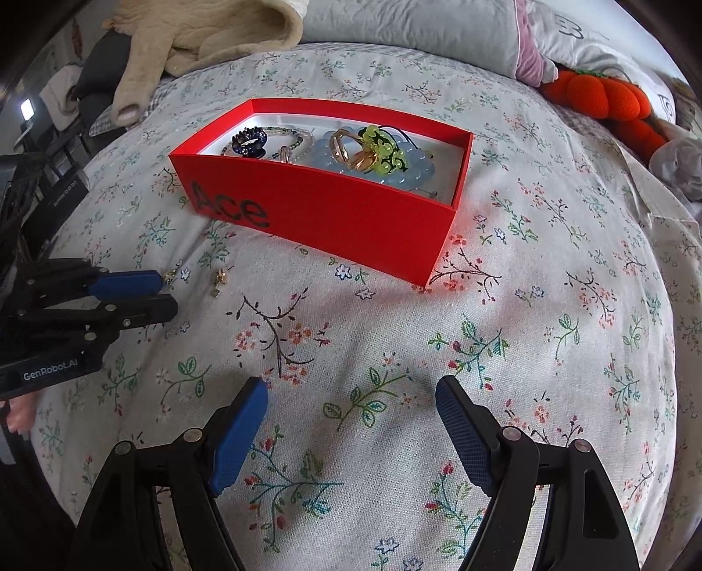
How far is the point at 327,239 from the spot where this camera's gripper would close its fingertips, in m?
0.077

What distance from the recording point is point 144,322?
122mm

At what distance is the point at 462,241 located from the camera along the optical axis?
156 mm

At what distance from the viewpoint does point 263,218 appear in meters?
0.149

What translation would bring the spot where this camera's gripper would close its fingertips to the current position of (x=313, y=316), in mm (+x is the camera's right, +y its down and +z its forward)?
(-20, -33, 6)

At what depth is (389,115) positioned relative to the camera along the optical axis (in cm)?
14.5

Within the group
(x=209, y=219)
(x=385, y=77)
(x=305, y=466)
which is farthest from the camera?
(x=385, y=77)

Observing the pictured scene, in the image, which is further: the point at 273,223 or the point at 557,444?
the point at 273,223

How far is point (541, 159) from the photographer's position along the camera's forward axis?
24.1 cm

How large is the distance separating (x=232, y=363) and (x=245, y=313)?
0.028m

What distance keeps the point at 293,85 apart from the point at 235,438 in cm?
49.2

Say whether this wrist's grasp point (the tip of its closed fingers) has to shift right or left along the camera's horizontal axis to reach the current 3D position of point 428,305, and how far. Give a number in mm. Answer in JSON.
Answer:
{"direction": "right", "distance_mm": 38}

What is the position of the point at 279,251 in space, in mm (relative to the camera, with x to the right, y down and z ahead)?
(-43, -34, 152)

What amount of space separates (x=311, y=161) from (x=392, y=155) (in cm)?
4.8

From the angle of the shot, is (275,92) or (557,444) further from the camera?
(275,92)

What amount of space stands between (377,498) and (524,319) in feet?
0.397

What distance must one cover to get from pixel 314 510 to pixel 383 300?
10.5cm

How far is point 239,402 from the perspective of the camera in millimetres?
90

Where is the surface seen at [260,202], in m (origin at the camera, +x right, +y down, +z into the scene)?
(-0.051, -0.060, 0.137)

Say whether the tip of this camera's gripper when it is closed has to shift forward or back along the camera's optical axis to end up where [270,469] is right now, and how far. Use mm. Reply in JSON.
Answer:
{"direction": "back", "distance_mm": 33}

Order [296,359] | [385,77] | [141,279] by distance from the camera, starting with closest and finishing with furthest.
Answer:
[296,359] < [141,279] < [385,77]

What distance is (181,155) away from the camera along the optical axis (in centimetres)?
12.3

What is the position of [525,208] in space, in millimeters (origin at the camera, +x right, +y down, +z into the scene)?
(141, -82, 176)

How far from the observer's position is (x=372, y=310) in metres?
0.135

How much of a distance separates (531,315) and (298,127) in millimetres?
203

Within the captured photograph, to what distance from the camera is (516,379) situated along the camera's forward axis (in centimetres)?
12.1

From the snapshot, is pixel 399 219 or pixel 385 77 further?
pixel 385 77
